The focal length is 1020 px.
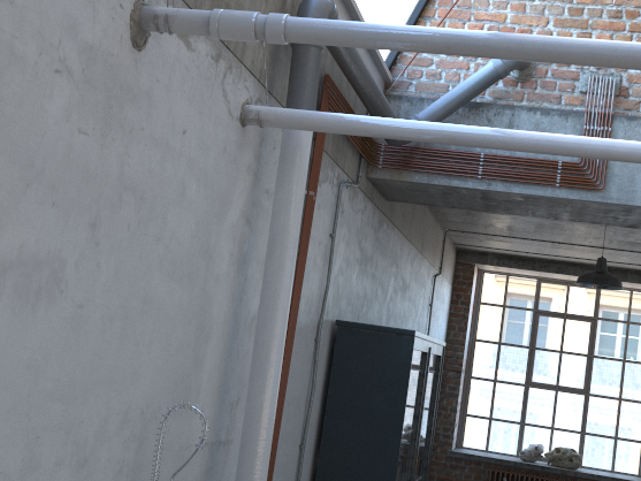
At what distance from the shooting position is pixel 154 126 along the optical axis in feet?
12.2

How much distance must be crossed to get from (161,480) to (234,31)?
193cm

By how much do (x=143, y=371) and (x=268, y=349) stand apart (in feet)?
3.15

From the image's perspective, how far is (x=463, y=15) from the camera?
7.94m

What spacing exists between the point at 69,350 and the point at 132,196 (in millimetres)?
622

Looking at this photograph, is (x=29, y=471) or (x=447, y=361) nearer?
(x=29, y=471)

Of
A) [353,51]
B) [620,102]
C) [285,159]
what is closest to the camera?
[285,159]

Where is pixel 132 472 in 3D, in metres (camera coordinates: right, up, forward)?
(-0.72, -0.88, 3.93)

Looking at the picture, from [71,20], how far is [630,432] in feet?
47.3

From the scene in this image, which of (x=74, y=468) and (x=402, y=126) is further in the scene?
(x=402, y=126)

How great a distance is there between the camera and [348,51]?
5620 mm

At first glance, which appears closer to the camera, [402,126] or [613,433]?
[402,126]

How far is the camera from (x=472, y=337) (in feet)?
54.0

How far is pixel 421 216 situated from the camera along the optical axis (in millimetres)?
11316

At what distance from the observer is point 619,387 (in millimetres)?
15938

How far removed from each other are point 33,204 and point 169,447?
65.9 inches

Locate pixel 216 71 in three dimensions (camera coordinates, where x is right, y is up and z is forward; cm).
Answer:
(-44, 71, 430)

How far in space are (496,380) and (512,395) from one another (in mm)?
341

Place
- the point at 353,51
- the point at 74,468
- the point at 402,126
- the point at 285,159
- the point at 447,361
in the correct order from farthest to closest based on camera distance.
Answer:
the point at 447,361
the point at 353,51
the point at 285,159
the point at 402,126
the point at 74,468

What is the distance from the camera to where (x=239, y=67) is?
4.58 metres

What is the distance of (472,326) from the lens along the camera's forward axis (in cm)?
1643

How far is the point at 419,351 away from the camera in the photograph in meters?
7.73

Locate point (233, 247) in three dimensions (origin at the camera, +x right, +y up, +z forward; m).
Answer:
(-0.41, -0.03, 4.81)
